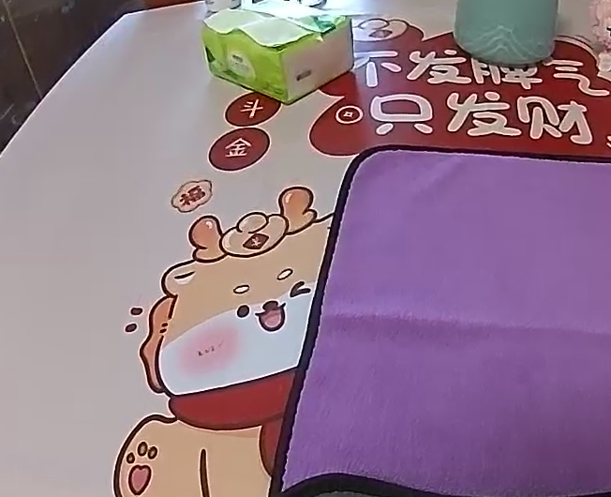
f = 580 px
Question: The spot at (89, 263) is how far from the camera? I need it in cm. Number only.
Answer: 45.7

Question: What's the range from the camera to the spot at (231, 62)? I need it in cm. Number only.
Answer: 59.5

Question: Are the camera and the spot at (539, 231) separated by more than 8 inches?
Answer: Yes.

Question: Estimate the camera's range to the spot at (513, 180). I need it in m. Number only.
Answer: 0.444

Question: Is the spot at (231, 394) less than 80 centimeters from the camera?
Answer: Yes.

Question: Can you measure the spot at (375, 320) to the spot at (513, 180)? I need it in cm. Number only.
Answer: 17.7

